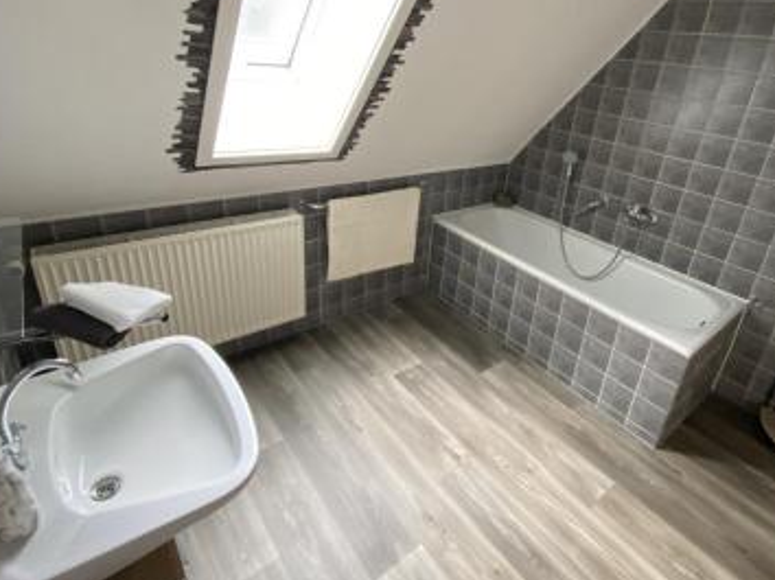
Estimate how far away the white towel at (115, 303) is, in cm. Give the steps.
Edge pixels: (58, 294), (169, 313)
True size ≈ 22.6 cm
Size in pixels = sqrt((169 - 58)^2 + (313 - 294)^2) = 113 px
Focal length ≈ 460 px
Depth = focal length * true size / size in pixels = 460 * 22.6 / 113 = 92.0 cm
